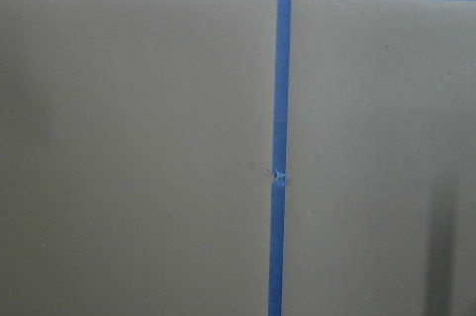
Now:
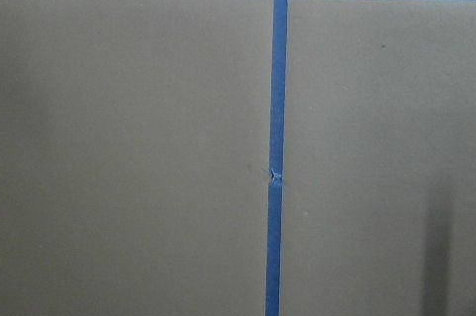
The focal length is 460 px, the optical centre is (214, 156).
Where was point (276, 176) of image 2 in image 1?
[279, 175]
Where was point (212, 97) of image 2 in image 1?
[215, 96]
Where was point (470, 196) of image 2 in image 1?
[473, 196]
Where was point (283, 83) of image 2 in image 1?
[286, 83]
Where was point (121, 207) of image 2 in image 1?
[123, 207]
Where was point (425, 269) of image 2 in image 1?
[428, 269]
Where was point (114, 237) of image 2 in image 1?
[116, 237]
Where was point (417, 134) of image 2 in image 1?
[420, 135]
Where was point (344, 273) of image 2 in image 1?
[347, 273]
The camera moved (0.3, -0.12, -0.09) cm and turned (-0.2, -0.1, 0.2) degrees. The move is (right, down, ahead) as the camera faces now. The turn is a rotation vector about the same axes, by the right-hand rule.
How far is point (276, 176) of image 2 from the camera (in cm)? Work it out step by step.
Match in image 1: (279, 175)
Lens distortion: small
Corrected for the turn = (279, 175) rotated by (0.2, 0.1, -0.2) degrees = (280, 173)
Parallax in x = 280 − 276 = 4 px, too small to triangulate
Depth ≈ 33.2 cm
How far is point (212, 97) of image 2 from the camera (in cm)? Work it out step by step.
Match in image 1: (215, 96)
Lens distortion: small
Corrected for the turn = (215, 96) rotated by (0.2, 0.1, -0.2) degrees = (216, 94)
Parallax in x = 216 − 212 = 4 px, too small to triangulate
Depth ≈ 32.8 cm
